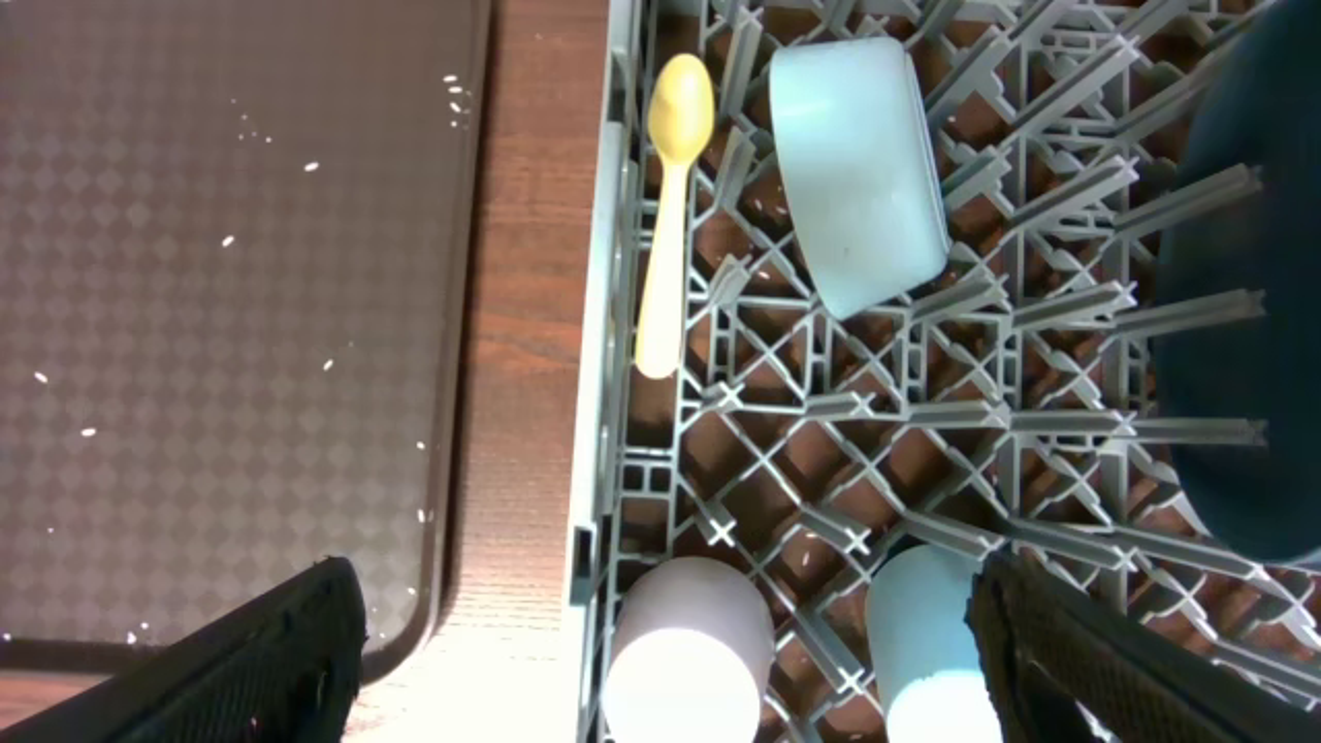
**the light blue cup at x=847, y=95 how wide
Tell me briefly.**
About 5.5cm.

**Depth to the light blue cup at x=847, y=95, please. Tell me briefly.**
Approximately 24.6cm.

**How long is the light blue cup at x=847, y=95 in reality? Tell me briefly.**
It measures roughly 10.1cm.

